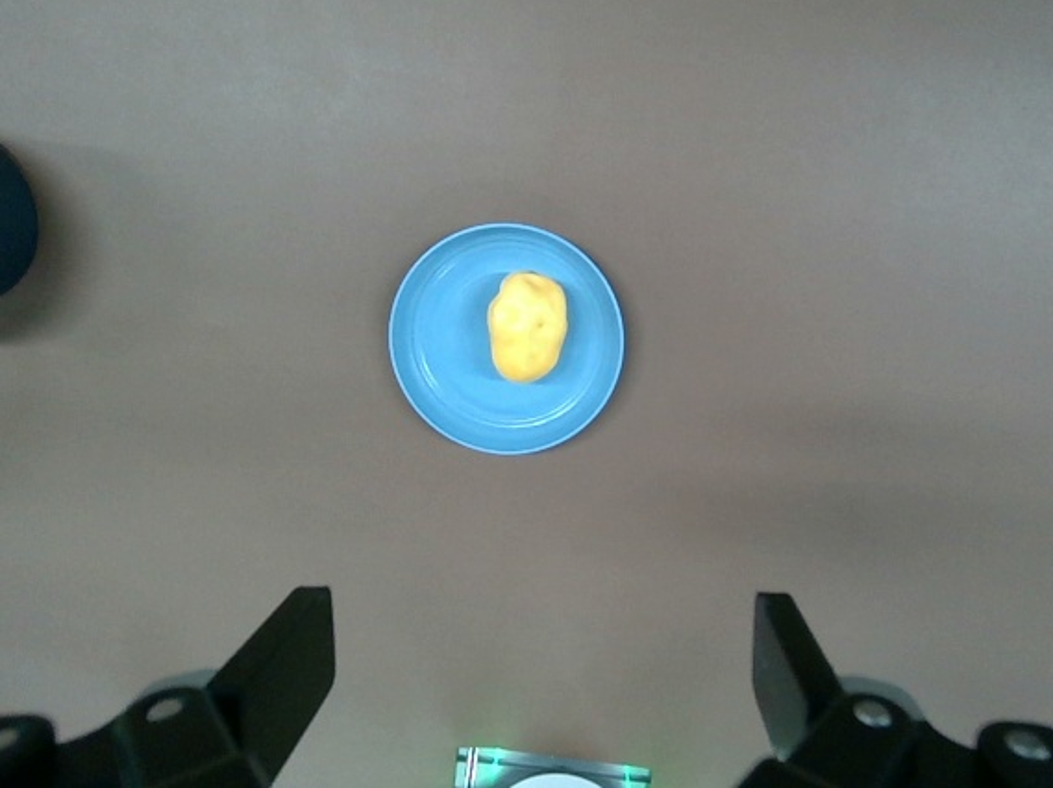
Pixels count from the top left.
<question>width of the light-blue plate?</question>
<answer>~19.9cm</answer>
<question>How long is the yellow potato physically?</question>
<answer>~8.9cm</answer>
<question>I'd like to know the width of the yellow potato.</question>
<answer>~6.2cm</answer>
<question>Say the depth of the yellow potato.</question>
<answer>~56.9cm</answer>
